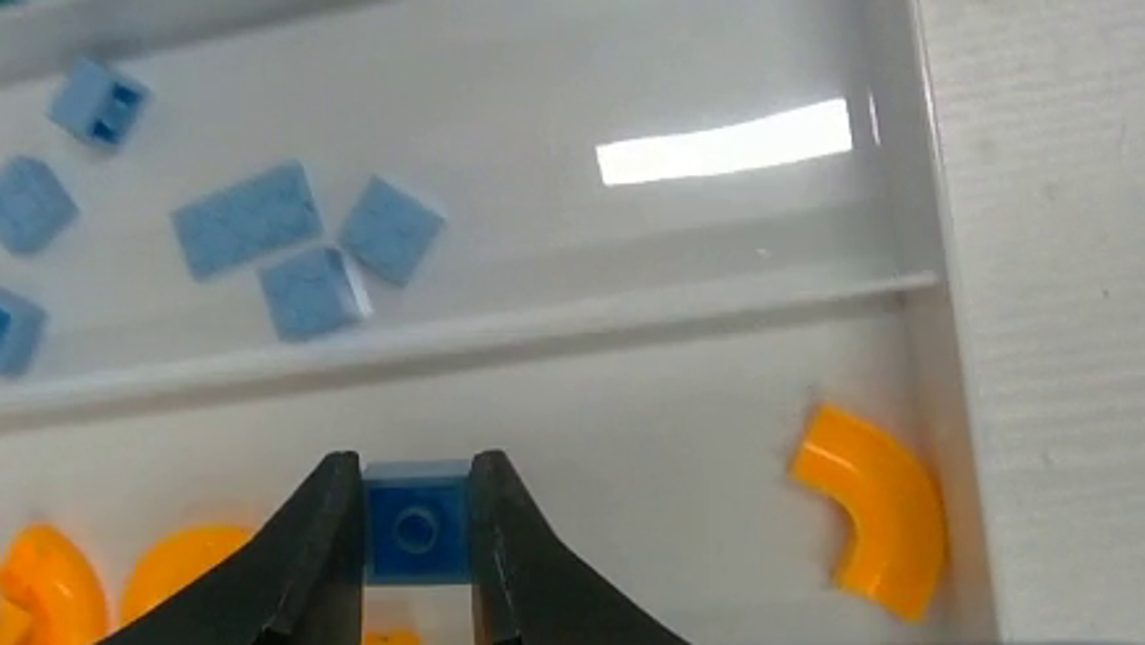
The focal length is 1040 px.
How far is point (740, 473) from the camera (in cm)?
20.9
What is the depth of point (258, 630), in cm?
8.4
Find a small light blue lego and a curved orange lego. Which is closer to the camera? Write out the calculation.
Small light blue lego: at (268, 213), depth ≈ 22.6 cm
Curved orange lego: at (850, 462), depth ≈ 19.8 cm
Depths: 19.8 < 22.6
Closer: curved orange lego
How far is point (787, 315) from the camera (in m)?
0.205
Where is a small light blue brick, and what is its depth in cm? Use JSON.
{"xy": [22, 203], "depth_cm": 23.0}
